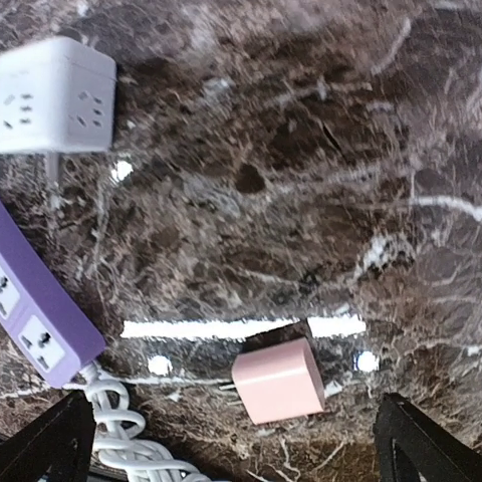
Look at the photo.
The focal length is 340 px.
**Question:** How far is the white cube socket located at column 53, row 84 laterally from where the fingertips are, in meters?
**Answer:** 0.087 to the left

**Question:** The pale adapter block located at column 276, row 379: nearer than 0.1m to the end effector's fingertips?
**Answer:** yes

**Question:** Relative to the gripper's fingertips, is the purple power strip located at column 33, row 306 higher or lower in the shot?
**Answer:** higher

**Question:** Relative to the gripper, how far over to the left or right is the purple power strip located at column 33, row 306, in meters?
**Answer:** 0.132 to the left

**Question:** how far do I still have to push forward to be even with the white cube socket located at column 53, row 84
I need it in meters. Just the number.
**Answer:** 0.093

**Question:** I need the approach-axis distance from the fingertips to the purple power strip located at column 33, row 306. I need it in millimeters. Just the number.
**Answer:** 96

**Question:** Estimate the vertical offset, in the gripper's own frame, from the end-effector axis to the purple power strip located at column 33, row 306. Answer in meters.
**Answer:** 0.036 down

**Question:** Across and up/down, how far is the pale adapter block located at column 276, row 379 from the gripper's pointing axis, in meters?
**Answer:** 0.022 to the right; 0.052 down

